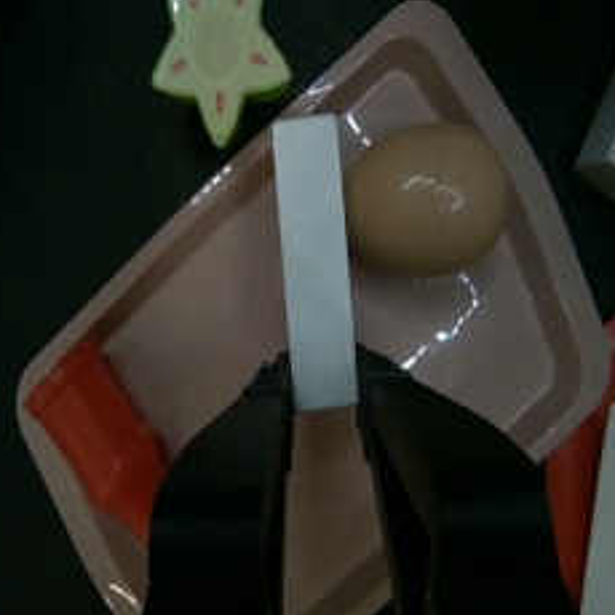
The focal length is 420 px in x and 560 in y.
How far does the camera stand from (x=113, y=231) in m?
0.180

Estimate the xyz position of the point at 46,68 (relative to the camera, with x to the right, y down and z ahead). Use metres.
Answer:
(-0.111, -0.076, 0.178)

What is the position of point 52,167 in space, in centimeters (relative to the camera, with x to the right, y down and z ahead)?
(-11.0, -4.5, 17.9)

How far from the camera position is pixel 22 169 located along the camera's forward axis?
0.179 metres

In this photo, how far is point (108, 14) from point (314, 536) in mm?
191

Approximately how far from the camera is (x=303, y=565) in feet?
0.610

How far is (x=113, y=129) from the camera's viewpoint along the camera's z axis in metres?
0.179

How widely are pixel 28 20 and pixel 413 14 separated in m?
0.160

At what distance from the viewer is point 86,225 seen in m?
0.179

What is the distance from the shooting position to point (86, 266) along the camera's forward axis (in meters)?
0.180

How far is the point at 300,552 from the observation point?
0.186 meters

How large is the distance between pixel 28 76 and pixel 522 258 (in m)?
0.219

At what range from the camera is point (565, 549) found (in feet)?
0.592

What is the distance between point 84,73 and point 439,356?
178 mm

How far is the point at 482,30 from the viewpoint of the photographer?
0.181m

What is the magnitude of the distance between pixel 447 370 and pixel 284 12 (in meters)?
0.135

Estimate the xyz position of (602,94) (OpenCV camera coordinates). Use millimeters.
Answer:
(128, -69, 183)

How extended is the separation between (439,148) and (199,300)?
0.105 meters
